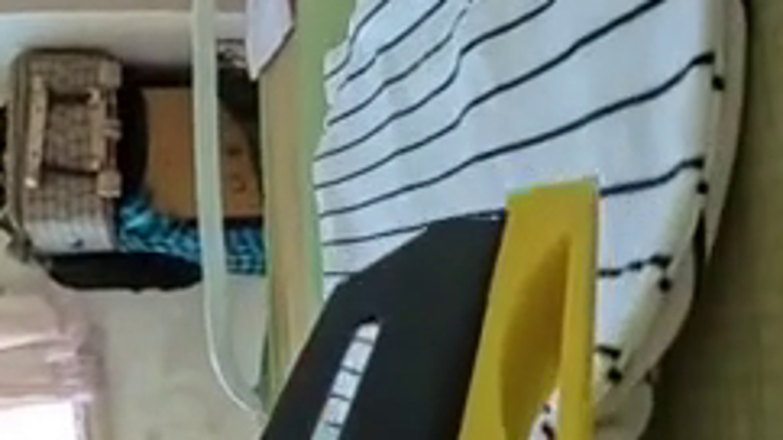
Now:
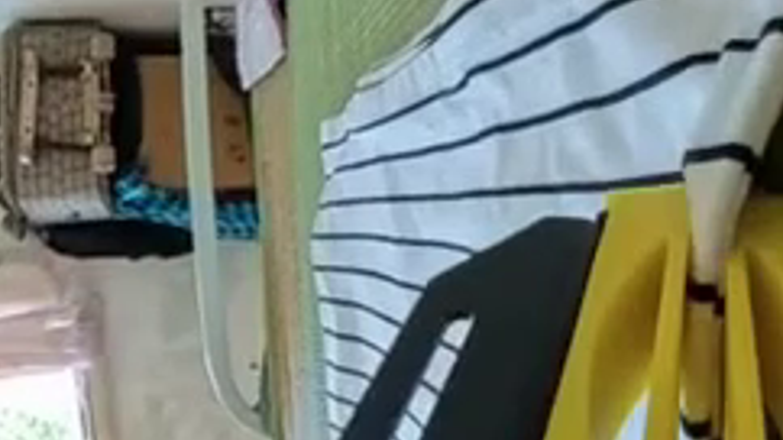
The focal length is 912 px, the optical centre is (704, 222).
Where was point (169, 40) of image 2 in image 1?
[179, 69]
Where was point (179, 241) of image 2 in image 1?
[182, 271]
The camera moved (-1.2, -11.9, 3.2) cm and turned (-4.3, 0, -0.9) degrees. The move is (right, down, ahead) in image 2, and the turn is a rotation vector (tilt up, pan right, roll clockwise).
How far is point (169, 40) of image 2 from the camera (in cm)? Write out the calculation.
Same point in image 1: (179, 69)
Lens distortion: too large to triangulate
Depth by eye ≈ 230.8 cm
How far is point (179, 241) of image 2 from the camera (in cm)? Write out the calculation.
Same point in image 1: (182, 271)
Lens distortion: too large to triangulate
Depth by eye ≈ 253.4 cm
